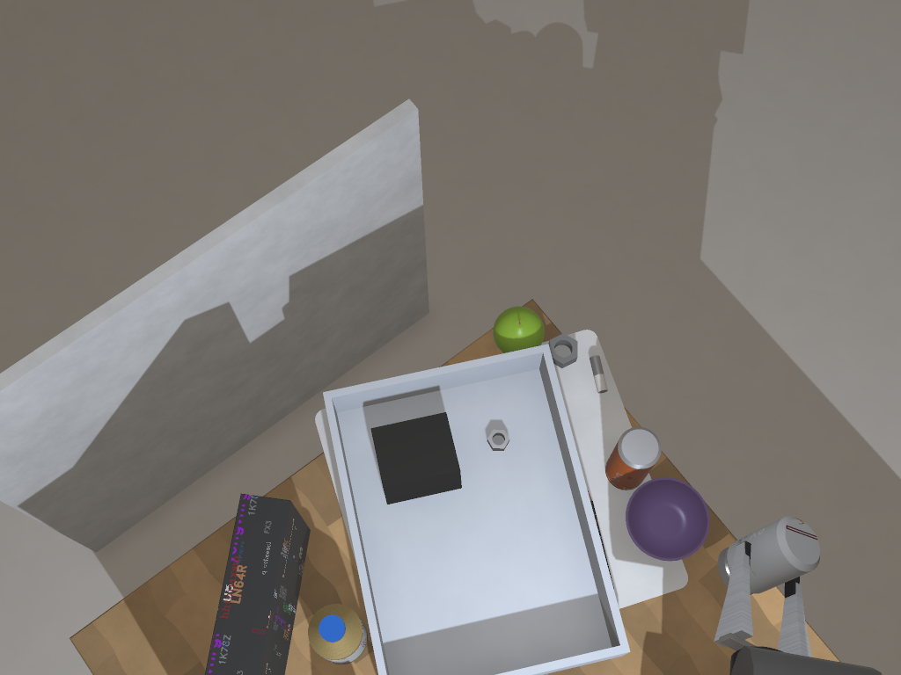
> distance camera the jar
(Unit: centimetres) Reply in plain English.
Roughly 123 cm.
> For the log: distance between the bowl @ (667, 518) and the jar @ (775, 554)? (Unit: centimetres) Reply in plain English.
About 31 cm, straight-line.
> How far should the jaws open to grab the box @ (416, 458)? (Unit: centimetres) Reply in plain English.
Just about 10 cm.
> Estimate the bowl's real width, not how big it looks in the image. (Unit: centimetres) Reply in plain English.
Around 11 cm across.
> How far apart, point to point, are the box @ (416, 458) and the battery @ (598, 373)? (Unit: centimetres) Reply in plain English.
I'd say 28 cm.
